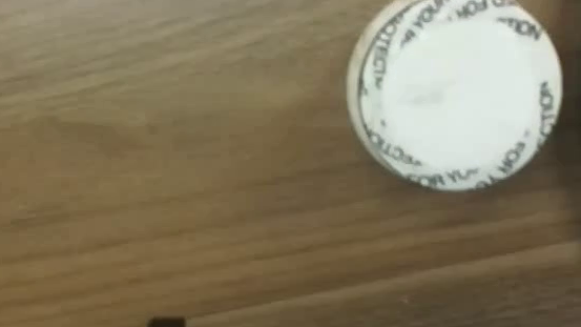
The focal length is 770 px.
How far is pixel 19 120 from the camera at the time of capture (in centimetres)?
25.3

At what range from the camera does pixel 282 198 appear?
248mm

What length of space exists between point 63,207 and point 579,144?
165 mm

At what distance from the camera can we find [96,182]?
254 mm

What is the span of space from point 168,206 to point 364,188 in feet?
0.210

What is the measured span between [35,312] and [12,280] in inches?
0.55

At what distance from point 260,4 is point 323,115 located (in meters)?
0.039

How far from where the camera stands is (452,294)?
9.76 inches

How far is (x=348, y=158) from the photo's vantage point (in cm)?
24.4

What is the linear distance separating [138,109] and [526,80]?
0.133 m

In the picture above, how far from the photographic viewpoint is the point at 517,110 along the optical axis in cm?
15.6

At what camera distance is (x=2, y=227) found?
259mm

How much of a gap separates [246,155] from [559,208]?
98 mm

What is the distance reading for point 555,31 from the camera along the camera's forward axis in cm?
23.3

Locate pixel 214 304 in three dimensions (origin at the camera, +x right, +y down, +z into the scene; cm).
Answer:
(-2.6, 4.8, 25.6)

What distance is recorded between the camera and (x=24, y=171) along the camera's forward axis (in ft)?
0.838

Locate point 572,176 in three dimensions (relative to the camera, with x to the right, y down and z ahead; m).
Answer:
(0.085, 0.004, 0.239)

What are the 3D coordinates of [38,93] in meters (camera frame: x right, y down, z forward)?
(-0.082, -0.023, 0.251)
